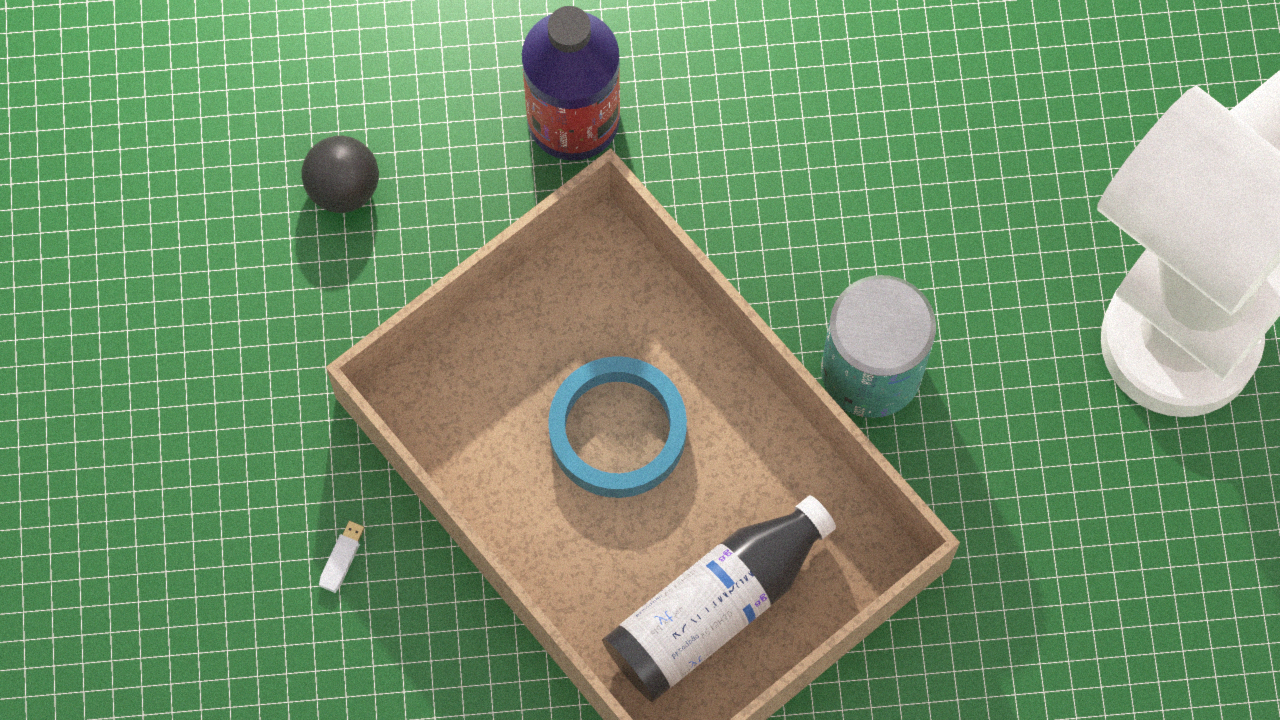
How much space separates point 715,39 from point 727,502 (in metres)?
0.36

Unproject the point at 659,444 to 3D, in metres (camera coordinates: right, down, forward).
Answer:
(0.014, 0.061, 2.153)

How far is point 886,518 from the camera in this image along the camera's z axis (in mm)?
2137

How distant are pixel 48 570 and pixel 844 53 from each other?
27.70 inches

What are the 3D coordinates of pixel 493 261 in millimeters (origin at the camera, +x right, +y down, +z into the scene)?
(-106, -71, 2144)

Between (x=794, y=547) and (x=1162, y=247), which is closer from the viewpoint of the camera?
(x=1162, y=247)

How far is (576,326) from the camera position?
7.154 ft

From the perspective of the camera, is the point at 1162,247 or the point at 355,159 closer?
the point at 1162,247

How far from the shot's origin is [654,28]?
2.26m

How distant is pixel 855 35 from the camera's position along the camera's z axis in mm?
2255

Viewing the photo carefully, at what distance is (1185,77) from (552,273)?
50.2cm

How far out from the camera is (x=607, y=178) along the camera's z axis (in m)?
2.17

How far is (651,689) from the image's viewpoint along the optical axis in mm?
2054

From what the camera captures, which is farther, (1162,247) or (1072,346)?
(1072,346)

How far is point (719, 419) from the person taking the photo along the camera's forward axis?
85.01 inches

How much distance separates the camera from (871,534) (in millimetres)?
2133

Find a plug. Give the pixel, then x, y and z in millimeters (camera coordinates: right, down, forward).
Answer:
[341,557], at (-213, 141, 2121)

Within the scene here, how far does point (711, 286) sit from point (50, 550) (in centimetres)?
51.0
